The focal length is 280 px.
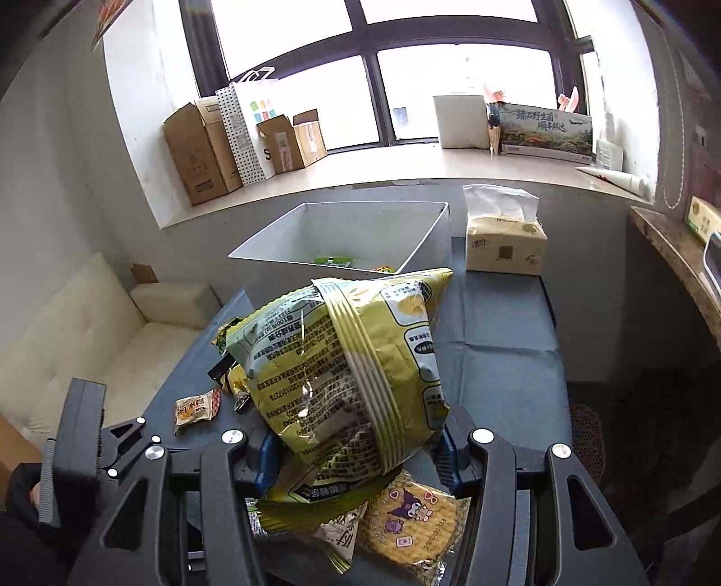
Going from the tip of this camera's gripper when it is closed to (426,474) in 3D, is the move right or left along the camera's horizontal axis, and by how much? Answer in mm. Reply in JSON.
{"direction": "right", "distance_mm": 65}

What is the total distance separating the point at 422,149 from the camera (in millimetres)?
750

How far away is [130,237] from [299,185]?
2.986 feet

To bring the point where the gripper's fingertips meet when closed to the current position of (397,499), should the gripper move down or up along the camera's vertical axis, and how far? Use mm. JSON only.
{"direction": "down", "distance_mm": 120}

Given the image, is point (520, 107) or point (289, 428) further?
point (520, 107)

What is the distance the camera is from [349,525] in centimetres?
15.6

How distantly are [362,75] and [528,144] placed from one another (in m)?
0.66

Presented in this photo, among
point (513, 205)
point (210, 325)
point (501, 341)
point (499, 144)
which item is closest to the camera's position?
point (501, 341)

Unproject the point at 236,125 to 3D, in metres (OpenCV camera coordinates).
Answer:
(-0.407, -0.639, 0.728)

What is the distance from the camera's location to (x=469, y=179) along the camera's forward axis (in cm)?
44.8

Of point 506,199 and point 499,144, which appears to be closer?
point 506,199

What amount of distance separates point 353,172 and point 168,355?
2.921ft

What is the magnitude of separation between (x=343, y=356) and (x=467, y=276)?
40.3 centimetres

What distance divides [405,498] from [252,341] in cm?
19.1

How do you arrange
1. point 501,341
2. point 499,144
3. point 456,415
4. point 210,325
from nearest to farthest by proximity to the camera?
point 456,415 → point 501,341 → point 210,325 → point 499,144

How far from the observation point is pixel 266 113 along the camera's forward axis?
2.649 feet

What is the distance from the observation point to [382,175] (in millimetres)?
544

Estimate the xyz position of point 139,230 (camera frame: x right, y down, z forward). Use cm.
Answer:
(-89.6, -33.9, 85.8)

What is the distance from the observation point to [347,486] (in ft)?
0.25

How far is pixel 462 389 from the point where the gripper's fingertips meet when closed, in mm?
198

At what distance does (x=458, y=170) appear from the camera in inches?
19.53

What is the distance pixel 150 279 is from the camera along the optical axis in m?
1.07

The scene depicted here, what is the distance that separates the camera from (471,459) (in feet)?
0.23

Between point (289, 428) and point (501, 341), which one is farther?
point (501, 341)

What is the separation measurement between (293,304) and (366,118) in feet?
3.63

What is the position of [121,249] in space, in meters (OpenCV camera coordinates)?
(-1.179, -0.314, 1.003)

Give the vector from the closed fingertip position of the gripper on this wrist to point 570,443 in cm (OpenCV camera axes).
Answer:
(22.0, 9.8, 6.7)
